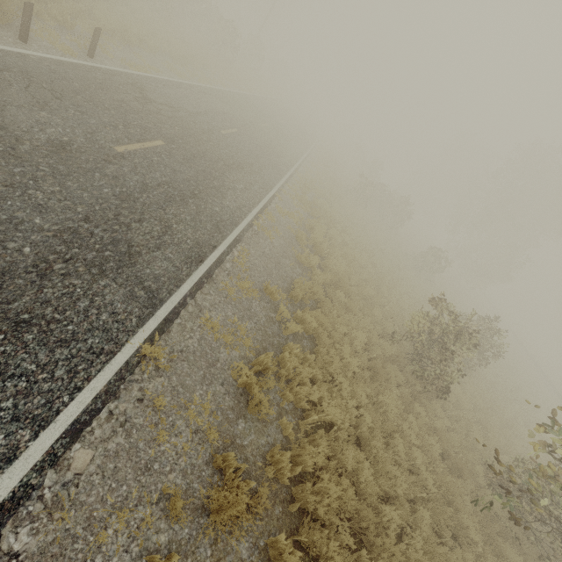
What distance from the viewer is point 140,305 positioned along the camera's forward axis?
510cm

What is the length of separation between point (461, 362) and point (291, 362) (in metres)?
6.56

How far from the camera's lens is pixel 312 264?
11070 mm

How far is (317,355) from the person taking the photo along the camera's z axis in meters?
8.16

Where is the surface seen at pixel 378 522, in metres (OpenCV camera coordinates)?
(2.03, 5.01, 5.82)

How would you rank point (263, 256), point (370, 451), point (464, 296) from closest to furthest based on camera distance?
point (370, 451) < point (263, 256) < point (464, 296)

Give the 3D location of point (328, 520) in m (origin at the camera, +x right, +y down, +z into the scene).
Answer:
(0.87, 4.35, 5.11)

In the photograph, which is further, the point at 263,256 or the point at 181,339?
the point at 263,256

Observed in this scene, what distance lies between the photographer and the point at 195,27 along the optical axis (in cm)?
2630

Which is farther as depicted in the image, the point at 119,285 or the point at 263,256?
the point at 263,256

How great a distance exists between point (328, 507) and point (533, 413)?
2286cm

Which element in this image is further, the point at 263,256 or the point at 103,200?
the point at 263,256

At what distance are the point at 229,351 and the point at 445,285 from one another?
3143 cm

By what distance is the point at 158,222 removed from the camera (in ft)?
21.9

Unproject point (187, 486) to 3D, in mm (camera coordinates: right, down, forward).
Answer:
(-1335, 2940, 4012)

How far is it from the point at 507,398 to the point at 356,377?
14939mm

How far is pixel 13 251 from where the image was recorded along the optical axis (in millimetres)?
4168

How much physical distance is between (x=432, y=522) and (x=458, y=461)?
107 inches

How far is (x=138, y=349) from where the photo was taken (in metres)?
4.62

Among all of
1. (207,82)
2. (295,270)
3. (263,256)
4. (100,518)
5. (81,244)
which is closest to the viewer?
(100,518)
